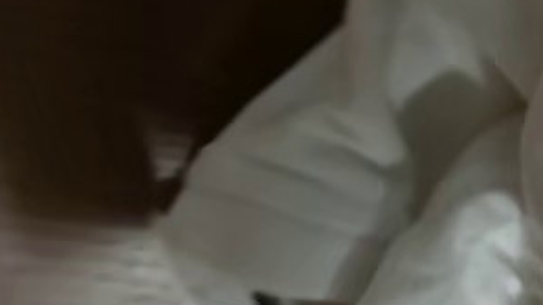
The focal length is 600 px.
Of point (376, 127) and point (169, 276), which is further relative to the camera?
point (169, 276)

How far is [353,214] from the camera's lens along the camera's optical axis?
0.343 ft

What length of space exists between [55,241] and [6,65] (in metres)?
0.036

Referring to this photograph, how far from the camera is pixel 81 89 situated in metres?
0.119

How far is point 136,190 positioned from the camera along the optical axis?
126 millimetres

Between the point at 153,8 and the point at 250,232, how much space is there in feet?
0.146

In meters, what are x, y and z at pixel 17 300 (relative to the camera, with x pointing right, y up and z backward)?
(-0.051, -0.030, -0.133)

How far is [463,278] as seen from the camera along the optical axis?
104 millimetres

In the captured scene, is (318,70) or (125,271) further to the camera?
(125,271)

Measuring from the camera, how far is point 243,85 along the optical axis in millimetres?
120

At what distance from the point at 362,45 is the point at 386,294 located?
0.043 m

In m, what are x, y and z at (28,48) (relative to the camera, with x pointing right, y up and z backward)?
(-0.042, 0.018, -0.116)

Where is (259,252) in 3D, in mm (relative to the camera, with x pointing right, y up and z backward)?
(-2, -17, -105)

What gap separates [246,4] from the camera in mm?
115

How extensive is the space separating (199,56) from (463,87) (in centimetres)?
5.0

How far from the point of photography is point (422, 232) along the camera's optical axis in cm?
10.2

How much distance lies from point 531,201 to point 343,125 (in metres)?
0.034

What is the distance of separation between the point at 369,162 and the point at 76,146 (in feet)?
0.187

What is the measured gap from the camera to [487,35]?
0.095m

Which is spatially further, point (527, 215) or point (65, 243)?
point (65, 243)

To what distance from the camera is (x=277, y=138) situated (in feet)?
0.342
